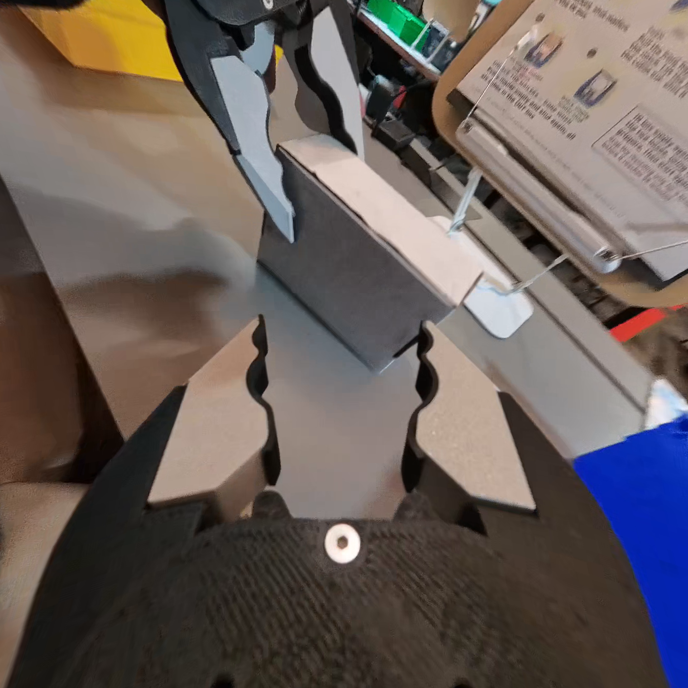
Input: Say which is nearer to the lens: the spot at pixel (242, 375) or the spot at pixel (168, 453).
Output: the spot at pixel (168, 453)
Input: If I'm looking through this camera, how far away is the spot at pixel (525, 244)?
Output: about 217.7 cm
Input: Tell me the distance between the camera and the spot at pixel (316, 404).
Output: about 21.5 cm
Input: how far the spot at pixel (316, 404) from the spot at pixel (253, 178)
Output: about 15.6 cm
